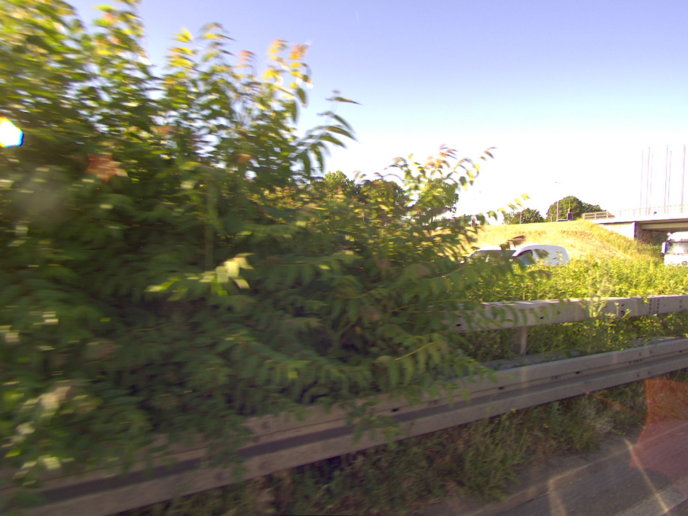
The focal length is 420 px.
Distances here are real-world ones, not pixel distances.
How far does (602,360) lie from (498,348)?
1.09 metres

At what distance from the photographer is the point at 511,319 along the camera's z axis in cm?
250

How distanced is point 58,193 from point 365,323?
5.24ft

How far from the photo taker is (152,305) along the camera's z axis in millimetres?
1958

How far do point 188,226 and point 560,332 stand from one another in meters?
3.90

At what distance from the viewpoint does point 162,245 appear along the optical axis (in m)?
1.84

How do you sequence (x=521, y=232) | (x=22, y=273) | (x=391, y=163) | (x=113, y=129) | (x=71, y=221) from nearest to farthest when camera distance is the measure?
1. (x=22, y=273)
2. (x=71, y=221)
3. (x=113, y=129)
4. (x=521, y=232)
5. (x=391, y=163)

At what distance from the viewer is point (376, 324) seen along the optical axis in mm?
2413

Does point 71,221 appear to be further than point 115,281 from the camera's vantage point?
No

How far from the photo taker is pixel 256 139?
73.6 inches

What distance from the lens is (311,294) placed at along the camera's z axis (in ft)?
6.44

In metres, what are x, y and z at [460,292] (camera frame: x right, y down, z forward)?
(0.65, 0.19, 2.39)

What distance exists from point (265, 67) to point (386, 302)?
1360mm

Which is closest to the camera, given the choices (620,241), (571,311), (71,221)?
(71,221)

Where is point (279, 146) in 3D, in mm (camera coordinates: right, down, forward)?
(-290, -481, 1888)

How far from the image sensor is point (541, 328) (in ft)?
13.6

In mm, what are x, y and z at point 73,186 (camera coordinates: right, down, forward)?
(-1008, -255, 1526)

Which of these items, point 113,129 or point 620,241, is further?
point 620,241

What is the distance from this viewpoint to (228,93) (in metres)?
2.03

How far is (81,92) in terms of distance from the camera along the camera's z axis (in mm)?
2093

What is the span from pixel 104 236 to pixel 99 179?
22 centimetres

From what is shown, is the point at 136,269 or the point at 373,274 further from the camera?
the point at 373,274

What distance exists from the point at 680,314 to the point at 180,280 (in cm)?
591
